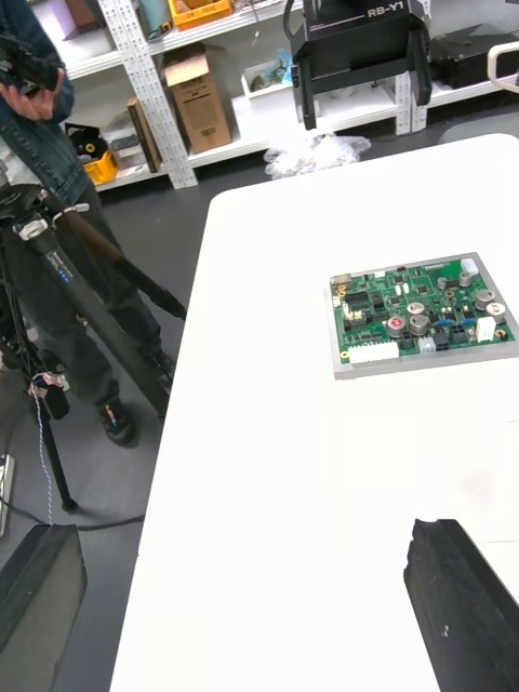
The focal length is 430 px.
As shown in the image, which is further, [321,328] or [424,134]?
[424,134]

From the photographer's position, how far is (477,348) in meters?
0.433

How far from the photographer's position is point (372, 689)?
1.262ft

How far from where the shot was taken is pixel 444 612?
0.084 m

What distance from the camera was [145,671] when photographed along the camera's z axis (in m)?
0.438

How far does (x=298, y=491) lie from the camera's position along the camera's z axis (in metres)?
0.533

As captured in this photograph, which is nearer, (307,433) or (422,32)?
(422,32)

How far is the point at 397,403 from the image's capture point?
582 millimetres

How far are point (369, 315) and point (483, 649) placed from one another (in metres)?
0.446

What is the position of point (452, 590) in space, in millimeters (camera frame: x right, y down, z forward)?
(38, 47, 81)

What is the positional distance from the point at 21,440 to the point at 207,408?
54.09 inches

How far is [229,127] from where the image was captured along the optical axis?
2470mm

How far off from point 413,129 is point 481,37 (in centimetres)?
56.4

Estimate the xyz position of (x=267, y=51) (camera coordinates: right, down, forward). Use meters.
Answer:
(0.063, -1.578, 2.256)

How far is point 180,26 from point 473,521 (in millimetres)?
2458

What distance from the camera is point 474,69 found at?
2156 millimetres

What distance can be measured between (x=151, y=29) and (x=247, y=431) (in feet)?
7.728

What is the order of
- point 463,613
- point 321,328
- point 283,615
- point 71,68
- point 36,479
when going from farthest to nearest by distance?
point 71,68, point 36,479, point 321,328, point 283,615, point 463,613

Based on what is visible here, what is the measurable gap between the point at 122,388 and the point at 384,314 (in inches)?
57.37

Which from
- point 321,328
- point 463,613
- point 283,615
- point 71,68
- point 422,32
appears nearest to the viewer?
point 463,613

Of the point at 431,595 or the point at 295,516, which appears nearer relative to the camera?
the point at 431,595

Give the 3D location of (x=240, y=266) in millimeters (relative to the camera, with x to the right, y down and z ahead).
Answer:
(-32, -163, 887)

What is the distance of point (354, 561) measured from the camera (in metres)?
0.462
